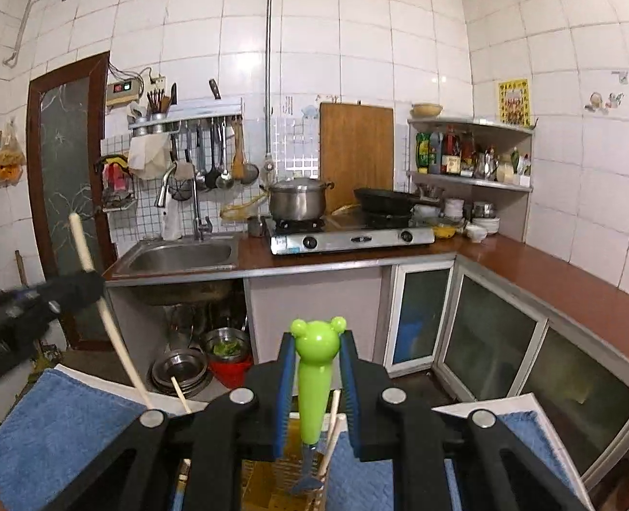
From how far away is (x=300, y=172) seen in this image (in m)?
1.540

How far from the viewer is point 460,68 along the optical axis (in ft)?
4.985

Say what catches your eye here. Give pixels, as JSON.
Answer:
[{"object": "green bear-handled fork", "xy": [315, 380]}]

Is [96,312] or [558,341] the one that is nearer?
[558,341]

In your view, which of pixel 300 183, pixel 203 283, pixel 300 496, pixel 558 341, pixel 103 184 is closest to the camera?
pixel 300 496

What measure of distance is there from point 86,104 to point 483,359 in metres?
2.394

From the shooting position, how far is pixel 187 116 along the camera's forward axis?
1.232m

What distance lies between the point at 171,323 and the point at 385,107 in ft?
5.698

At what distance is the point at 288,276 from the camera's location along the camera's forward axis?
3.670 ft

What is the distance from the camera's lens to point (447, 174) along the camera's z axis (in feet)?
4.822

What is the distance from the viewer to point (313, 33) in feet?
4.266

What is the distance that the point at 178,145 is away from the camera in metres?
1.325

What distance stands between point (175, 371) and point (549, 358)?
1564mm

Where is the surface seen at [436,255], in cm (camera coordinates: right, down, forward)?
(52.0, -0.4, 119.4)

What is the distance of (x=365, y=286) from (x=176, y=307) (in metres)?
1.089

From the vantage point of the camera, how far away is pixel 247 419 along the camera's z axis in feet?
0.229

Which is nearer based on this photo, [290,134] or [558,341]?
[558,341]

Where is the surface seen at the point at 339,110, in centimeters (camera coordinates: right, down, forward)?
(13.1, -77.8, 145.6)
